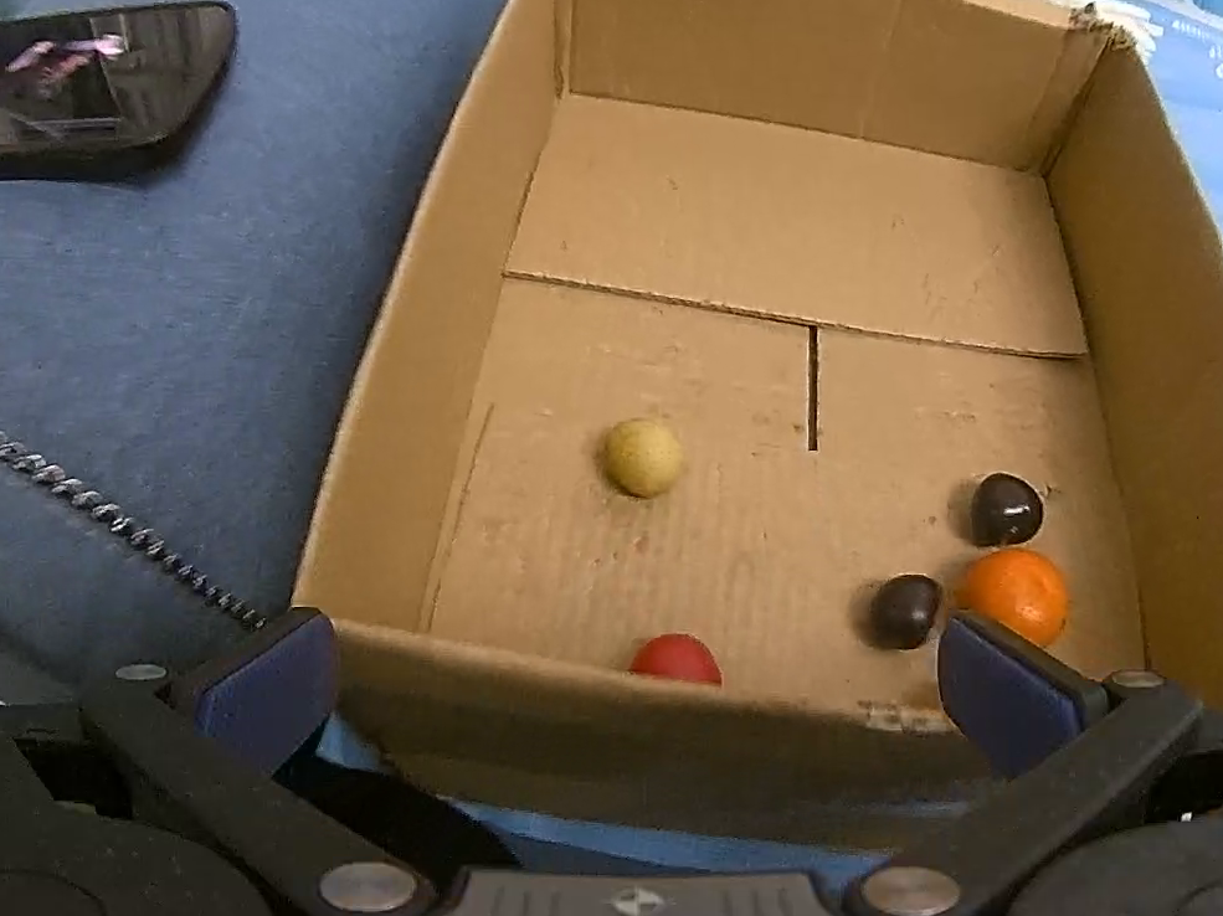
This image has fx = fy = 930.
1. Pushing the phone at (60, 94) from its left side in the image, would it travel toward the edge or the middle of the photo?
the middle
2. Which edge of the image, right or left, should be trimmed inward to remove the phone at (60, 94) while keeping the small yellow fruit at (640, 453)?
left
